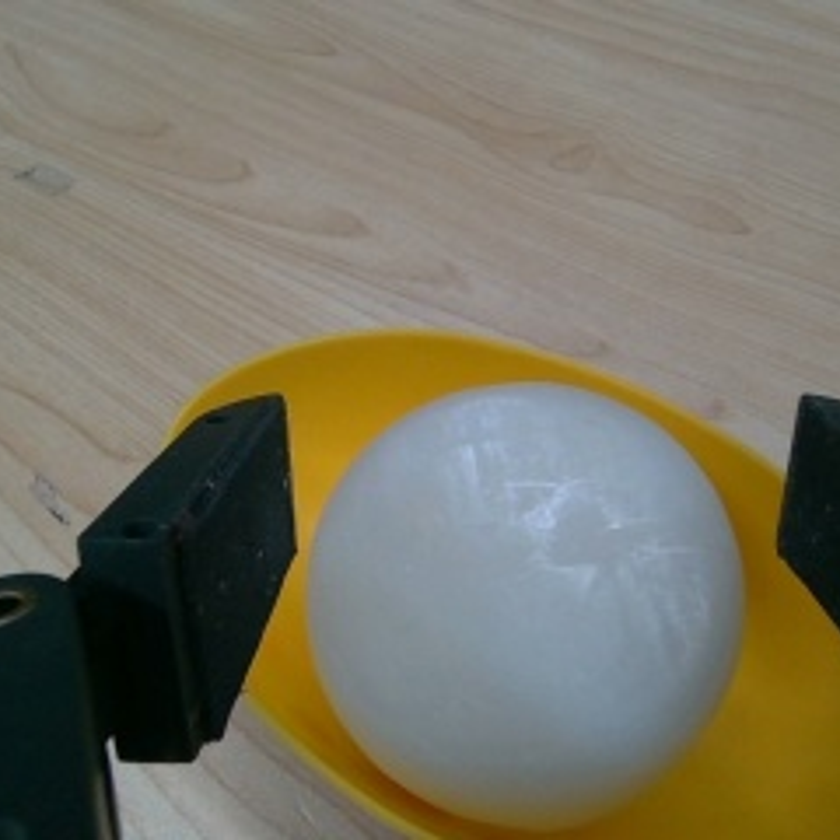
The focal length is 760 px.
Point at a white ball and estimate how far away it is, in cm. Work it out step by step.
Location: (530, 600)
Edges: (370, 755), (679, 445)
Size in pixels = sqrt((679 - 370)^2 + (755 - 445)^2) = 438 px
Physical size ≈ 6.3 cm
Distance = focal length * physical size / size in pixels = 760 * 6.3 / 438 = 10.9 cm
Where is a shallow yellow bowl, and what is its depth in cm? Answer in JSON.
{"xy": [806, 764], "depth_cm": 11.1}
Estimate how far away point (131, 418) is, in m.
0.204
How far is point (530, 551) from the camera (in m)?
0.105
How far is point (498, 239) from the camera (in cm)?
22.4
